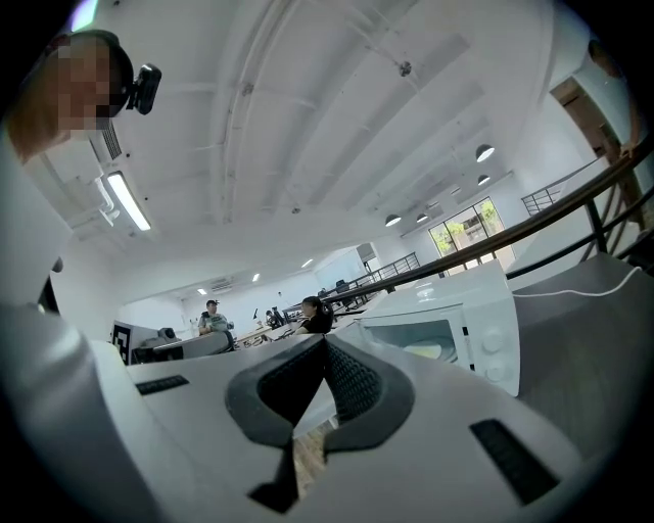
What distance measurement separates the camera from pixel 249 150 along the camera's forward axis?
235.4cm

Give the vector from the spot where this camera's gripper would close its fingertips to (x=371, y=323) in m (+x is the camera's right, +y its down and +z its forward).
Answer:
(0.157, 0.153, 0.380)

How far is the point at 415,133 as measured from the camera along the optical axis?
2940mm

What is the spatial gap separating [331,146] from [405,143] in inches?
81.21

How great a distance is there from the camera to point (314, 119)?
7.132 ft

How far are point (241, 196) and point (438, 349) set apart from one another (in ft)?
14.135

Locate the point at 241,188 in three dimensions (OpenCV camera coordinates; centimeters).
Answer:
(-197.3, -170.6, 313.8)

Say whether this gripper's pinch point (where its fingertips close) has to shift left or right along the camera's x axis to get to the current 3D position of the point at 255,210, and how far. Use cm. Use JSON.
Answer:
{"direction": "left", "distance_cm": 204.1}

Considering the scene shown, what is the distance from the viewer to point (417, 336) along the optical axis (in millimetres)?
543

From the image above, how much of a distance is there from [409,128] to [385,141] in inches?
26.95

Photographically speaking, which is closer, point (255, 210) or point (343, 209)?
point (255, 210)

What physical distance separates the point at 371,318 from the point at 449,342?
1.003ft

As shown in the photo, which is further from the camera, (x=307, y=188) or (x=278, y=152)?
(x=307, y=188)

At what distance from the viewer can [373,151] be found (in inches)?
135.50

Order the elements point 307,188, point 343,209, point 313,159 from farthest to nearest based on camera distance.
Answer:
1. point 343,209
2. point 307,188
3. point 313,159

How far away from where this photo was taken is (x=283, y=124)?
2.125 meters

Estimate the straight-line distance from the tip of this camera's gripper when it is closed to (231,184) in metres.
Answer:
3.498

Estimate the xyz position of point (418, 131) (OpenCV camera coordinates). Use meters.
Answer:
(2.323, -3.306, 2.872)

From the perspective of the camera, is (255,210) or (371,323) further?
(255,210)

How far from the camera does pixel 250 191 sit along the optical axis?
11.039 feet

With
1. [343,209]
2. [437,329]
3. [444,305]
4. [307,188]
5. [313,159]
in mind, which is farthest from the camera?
[343,209]

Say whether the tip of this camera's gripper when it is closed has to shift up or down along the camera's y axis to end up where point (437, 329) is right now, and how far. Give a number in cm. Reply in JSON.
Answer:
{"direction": "down", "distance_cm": 20.1}

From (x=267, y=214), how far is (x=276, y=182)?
113.2 centimetres

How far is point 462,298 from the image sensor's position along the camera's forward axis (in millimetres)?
270

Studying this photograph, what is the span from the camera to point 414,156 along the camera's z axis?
371.2 cm

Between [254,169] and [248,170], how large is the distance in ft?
0.431

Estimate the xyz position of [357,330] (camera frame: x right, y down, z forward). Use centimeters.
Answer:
(10.6, 23.9, 50.5)
